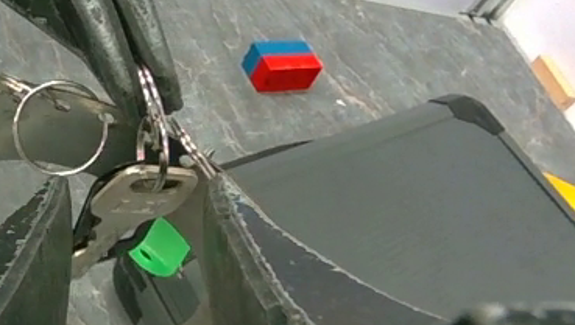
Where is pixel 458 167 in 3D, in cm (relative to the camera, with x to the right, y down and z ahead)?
(12.2, 0.2, 53.3)

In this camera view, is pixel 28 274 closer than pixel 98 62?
Yes

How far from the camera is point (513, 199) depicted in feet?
1.771

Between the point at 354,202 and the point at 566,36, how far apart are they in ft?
1.919

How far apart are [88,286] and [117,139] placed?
321mm

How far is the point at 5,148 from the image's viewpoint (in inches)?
6.06

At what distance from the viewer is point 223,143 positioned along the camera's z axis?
592 millimetres

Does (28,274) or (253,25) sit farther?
(253,25)

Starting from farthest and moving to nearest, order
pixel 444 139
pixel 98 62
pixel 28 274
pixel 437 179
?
1. pixel 444 139
2. pixel 437 179
3. pixel 98 62
4. pixel 28 274

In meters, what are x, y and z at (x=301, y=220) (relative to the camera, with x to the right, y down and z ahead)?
(0.007, 0.035, 0.428)

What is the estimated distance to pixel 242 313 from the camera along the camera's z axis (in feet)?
0.304

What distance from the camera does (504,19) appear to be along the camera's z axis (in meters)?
1.010

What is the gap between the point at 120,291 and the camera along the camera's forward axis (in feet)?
1.446

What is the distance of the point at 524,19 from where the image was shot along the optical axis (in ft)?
3.217

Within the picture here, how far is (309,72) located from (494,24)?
45.1 cm

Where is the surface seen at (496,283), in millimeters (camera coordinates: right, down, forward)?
(131, 77, 480)

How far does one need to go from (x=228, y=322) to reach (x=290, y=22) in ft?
2.232

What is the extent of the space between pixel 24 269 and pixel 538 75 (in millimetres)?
926

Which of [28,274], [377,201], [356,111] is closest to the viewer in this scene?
[28,274]

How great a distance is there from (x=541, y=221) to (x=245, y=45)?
0.317m

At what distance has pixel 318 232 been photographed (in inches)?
16.92

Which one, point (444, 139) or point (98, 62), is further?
point (444, 139)

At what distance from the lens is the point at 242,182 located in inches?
16.67
